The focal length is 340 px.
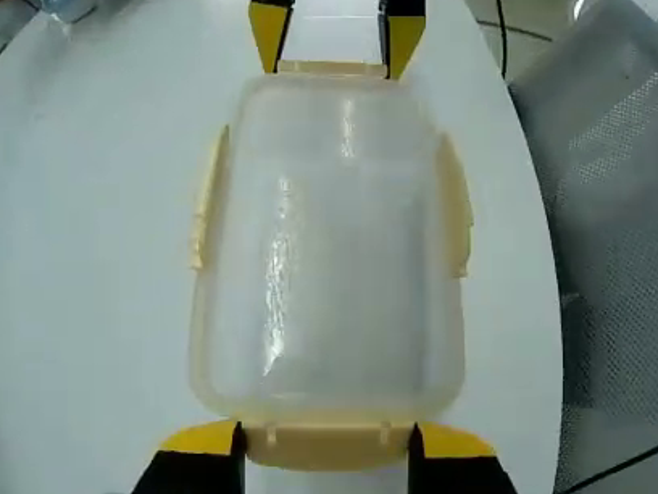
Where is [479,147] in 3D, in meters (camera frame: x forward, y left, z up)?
(0.263, -0.128, 0.086)

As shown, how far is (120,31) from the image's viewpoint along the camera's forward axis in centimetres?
39.9

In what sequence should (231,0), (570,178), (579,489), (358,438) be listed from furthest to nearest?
(231,0), (570,178), (579,489), (358,438)

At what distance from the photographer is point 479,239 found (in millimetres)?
233

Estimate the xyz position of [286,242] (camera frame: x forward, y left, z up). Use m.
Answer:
(0.189, 0.024, 0.002)

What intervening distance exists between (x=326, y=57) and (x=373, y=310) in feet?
0.88

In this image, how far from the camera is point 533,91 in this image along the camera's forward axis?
273mm

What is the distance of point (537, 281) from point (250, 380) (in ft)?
0.68

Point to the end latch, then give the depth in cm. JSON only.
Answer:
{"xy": [328, 435], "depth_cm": 10.3}

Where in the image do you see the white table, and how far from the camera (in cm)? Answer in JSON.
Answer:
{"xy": [62, 268], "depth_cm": 24.5}

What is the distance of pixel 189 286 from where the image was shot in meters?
0.23

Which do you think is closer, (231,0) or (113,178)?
(113,178)

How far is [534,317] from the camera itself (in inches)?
8.25

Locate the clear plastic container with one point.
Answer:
[328, 254]

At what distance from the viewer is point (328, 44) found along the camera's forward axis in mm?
323

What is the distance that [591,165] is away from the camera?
8.90 inches

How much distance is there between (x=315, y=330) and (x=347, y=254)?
4.5cm

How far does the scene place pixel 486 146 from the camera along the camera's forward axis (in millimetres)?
264

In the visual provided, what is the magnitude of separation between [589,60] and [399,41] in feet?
0.65

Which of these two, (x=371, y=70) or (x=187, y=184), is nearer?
(x=371, y=70)
